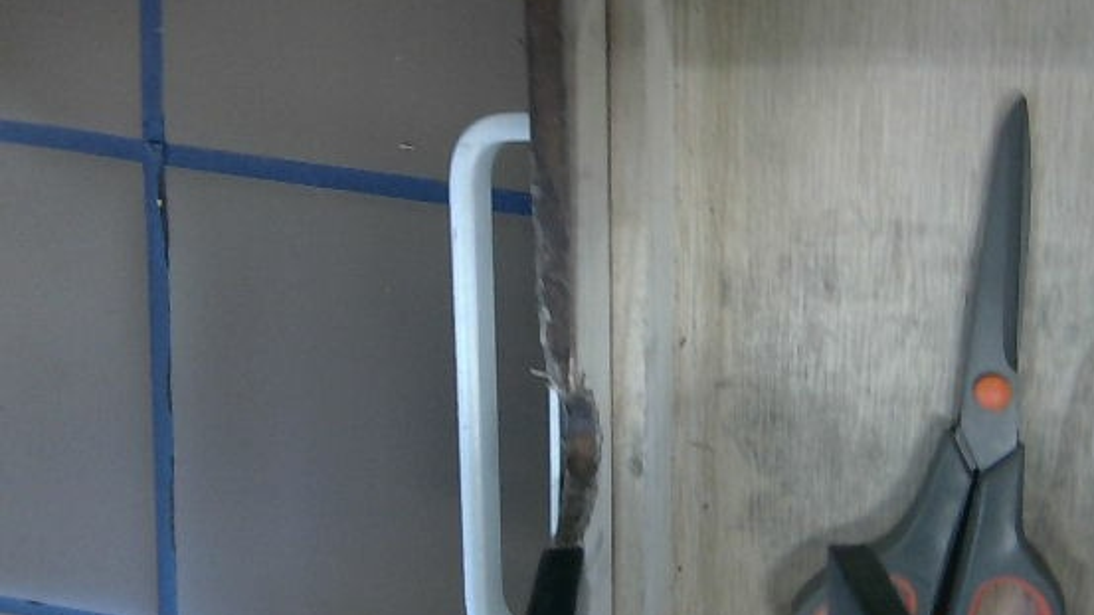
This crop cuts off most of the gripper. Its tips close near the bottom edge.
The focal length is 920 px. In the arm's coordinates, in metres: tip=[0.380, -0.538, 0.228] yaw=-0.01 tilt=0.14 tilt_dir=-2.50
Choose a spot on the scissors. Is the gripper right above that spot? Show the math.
Scissors: pixel (970, 578)
Going straight down, the gripper lands at: (725, 376)
Gap right in the picture: about 0.072 m
Gap up in the picture: about -0.057 m
Picture right, in the arm's axes = (cos(yaw), sin(yaw)) = (cos(-0.01), sin(-0.01)) = (1.000, -0.010)
Picture up, in the arm's axes = (-sin(yaw), cos(yaw)) = (0.010, 1.000)
Move = gap right * picture right + gap up * picture up = 0.072 * (1.000, -0.010) + (-0.057) * (0.010, 1.000) = (0.071, -0.058) m
New position = tip + move = (0.380, -0.538) + (0.071, -0.058) = (0.451, -0.596) m
Distance to move = sqrt(0.071^2 + (-0.058)^2) = 0.092 m
Lined up (within 0.02 m)? 0.092 >= 0.02, so no
